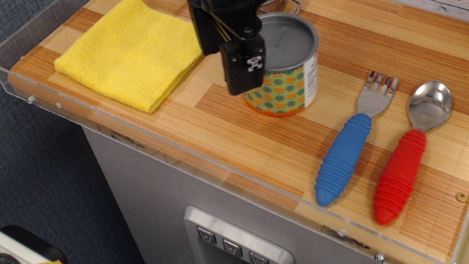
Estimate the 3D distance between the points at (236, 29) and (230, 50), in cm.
1.7
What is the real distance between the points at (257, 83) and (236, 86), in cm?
2.2
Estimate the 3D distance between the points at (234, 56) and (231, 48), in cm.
0.7
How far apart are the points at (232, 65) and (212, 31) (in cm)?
7.1
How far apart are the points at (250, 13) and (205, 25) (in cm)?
7.0
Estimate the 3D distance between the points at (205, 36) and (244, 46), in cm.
7.5
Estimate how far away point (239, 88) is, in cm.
39.9
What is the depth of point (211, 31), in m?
0.432
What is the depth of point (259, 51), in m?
0.375
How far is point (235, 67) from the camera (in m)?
0.373
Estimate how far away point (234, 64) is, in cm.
37.1
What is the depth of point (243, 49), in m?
0.367
